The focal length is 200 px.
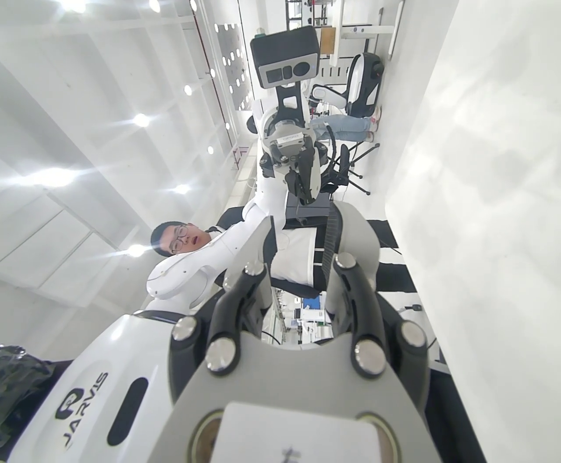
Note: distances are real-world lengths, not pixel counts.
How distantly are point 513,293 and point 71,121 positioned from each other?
415.8 centimetres

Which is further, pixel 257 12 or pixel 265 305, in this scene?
pixel 257 12

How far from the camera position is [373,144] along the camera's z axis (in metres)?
2.607

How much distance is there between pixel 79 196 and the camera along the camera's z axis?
2725mm

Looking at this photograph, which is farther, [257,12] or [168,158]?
[257,12]

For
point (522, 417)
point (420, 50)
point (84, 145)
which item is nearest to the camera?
point (522, 417)

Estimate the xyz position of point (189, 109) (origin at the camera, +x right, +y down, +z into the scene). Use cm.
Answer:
(-229.9, -229.5, 417.8)

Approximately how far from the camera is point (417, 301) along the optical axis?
1.557m

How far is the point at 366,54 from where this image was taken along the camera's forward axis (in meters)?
2.331

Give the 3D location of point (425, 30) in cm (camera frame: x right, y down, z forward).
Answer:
(100.5, -145.9, 152.8)

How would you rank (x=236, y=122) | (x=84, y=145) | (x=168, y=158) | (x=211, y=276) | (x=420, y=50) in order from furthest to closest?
(x=236, y=122), (x=168, y=158), (x=84, y=145), (x=420, y=50), (x=211, y=276)

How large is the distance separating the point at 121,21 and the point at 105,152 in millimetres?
2056

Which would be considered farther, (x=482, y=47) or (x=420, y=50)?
(x=420, y=50)

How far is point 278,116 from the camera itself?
28.6 cm

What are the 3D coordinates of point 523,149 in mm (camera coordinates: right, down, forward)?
(228, -67, 196)

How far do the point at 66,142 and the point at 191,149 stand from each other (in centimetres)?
194.0

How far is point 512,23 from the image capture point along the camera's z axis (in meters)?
0.208

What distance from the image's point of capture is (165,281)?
1.557 feet

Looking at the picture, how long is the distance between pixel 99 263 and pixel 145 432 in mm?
3901

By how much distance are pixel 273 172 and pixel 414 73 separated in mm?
2124

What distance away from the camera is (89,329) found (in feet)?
9.264

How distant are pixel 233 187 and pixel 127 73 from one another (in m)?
3.099

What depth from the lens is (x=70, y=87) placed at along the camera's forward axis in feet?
8.239
